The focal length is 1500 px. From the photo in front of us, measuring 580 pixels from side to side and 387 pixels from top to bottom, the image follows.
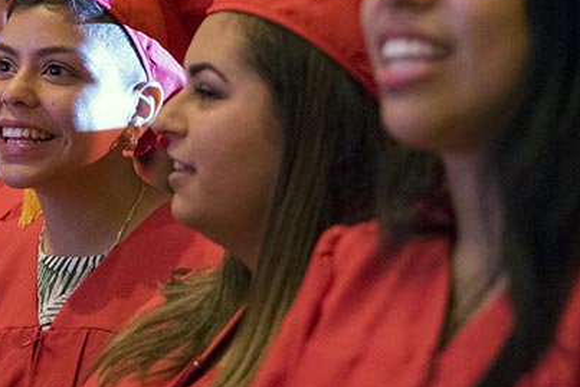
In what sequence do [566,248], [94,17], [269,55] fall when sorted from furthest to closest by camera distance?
[94,17]
[269,55]
[566,248]

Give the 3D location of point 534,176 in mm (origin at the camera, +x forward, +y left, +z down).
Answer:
(1343, -213, -16)

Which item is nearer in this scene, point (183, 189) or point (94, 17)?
point (183, 189)

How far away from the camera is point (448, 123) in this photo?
1.37 meters

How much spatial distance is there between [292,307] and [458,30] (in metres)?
0.46

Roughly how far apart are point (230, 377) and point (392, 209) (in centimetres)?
37

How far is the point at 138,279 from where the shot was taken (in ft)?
7.69

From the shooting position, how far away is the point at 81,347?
2.31m

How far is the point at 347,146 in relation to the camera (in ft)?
6.27

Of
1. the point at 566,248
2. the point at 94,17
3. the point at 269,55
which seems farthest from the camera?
the point at 94,17

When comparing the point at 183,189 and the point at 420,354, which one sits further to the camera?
the point at 183,189

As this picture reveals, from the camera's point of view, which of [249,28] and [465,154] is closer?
[465,154]

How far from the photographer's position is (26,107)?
2414mm

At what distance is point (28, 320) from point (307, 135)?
734 mm

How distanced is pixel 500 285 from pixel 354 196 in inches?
20.6

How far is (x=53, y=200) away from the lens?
8.07 ft

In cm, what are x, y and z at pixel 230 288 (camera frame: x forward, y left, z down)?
(200, 8, 13)

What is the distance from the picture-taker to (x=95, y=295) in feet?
7.67

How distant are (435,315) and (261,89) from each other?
575mm

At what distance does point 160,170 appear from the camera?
8.01 ft

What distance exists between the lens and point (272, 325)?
1.82 m

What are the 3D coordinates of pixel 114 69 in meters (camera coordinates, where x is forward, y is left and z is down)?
(2.46, 0.29, -0.20)

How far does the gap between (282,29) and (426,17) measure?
58cm
